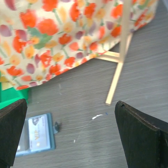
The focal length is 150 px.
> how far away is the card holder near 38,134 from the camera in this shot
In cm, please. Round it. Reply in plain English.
The z-distance from the camera to the card holder near 38,134 is 43 centimeters.
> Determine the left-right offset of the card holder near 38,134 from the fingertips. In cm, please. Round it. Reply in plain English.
The side-to-side move that centers the gripper on the card holder near 38,134 is 9 centimeters left.
